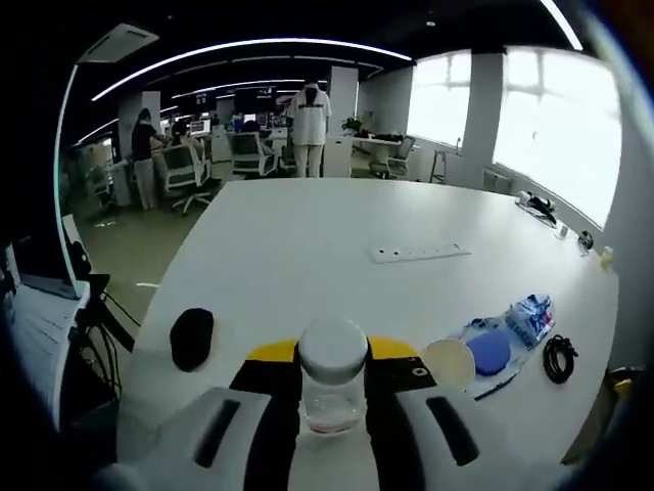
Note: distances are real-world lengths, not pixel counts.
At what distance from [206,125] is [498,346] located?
3638mm

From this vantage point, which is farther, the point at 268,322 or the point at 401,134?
the point at 401,134

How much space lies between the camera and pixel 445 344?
0.631 ft

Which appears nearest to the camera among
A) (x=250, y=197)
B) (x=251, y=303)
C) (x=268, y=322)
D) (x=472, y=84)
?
(x=268, y=322)

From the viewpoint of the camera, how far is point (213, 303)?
0.310 meters

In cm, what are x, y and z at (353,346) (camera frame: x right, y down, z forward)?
(0.9, 4.8, 9.2)

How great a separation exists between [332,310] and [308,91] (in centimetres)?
256.4

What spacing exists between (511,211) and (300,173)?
7.665 feet

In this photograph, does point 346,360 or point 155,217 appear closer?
point 346,360

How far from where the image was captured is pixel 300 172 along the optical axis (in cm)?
260.0

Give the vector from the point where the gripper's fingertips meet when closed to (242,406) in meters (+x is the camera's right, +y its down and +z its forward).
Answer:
(-0.027, 0.002, -0.074)

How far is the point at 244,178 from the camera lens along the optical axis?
2414 mm

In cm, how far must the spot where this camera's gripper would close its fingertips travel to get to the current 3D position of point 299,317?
20.2

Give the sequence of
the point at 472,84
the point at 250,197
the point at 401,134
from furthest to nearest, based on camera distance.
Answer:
1. the point at 401,134
2. the point at 472,84
3. the point at 250,197

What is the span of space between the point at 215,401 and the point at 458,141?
370.7cm

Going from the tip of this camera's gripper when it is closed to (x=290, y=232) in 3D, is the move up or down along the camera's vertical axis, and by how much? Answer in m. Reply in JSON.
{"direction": "up", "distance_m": 0.077}

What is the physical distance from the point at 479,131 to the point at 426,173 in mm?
1276

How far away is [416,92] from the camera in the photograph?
3463mm

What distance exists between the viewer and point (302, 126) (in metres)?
2.224

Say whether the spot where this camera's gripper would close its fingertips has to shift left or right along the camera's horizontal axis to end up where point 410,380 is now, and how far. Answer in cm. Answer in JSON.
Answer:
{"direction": "right", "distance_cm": 3.2}

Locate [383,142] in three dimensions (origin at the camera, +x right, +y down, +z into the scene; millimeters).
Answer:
(792, -1580, 3056)

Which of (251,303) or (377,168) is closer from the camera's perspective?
(251,303)

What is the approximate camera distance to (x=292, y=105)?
216.4 centimetres

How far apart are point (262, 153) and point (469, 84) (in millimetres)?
3251

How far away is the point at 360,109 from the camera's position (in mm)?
6162

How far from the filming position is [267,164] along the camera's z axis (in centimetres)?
243.8

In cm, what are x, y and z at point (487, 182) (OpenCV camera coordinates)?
(170.9, -67.3, 186.2)
